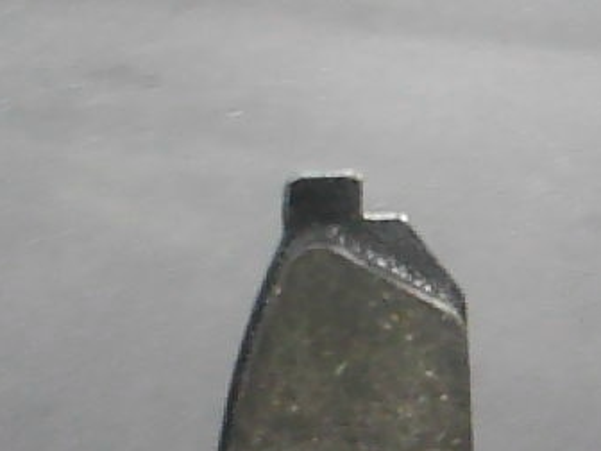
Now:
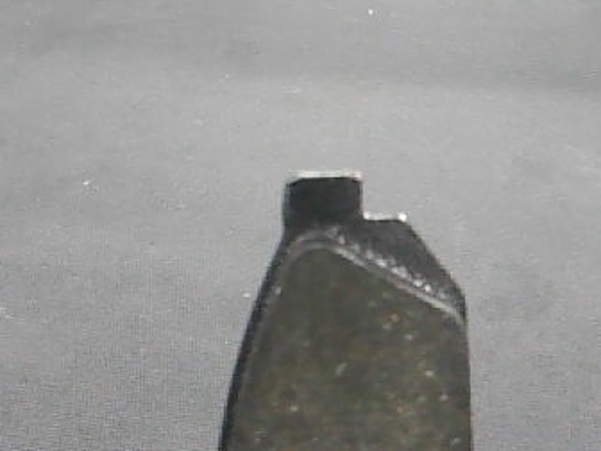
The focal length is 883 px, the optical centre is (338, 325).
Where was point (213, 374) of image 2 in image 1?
hidden
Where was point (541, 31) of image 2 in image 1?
out of view
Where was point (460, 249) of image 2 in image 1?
[564, 177]
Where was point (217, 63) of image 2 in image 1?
[339, 22]
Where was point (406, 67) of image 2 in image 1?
[510, 30]
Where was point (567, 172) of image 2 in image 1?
out of view
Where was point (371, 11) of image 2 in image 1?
out of view
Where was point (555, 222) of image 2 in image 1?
out of view
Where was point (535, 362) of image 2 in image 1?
out of view
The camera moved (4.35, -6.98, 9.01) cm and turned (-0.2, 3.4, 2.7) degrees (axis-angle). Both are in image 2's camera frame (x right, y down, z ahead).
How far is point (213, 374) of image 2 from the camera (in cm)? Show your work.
Match in image 1: hidden, so can't triangulate
Depth by eye ~ 48.2 cm
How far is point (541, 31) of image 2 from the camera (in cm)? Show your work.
Match in image 1: out of view, so can't triangulate
Depth by eye ~ 88.8 cm
